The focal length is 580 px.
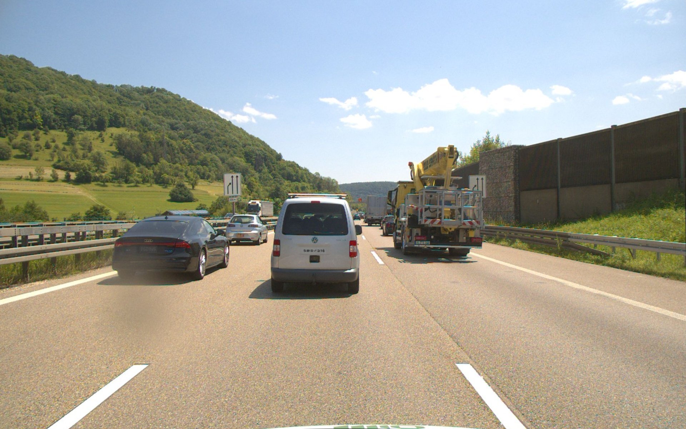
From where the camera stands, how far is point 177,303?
999 cm

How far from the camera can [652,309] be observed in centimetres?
945

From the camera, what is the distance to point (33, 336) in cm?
716

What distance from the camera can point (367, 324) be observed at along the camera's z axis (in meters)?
8.13

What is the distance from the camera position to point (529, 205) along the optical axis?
38408 millimetres

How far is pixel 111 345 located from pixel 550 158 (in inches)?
1298

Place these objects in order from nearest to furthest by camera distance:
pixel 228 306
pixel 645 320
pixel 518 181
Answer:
pixel 645 320 → pixel 228 306 → pixel 518 181

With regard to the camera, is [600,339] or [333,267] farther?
[333,267]

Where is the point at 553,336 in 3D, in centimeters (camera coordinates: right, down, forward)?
(263, 154, 741)

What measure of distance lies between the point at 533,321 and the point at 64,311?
23.4ft

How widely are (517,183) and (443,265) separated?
23867 millimetres

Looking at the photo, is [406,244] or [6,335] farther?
[406,244]

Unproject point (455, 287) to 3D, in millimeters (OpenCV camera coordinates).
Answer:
(2262, 1544, 12181)

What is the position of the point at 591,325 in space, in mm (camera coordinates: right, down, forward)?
(3381, 1520, 8049)

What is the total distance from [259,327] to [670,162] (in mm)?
23842

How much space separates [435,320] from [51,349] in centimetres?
504

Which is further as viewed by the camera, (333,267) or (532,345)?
(333,267)

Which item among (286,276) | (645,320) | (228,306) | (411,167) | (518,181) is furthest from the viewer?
(518,181)

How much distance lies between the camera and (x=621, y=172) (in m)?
29.2

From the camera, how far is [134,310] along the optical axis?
30.0 feet

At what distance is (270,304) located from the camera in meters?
9.84

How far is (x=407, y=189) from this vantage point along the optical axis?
84.7 feet

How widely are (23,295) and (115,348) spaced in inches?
209
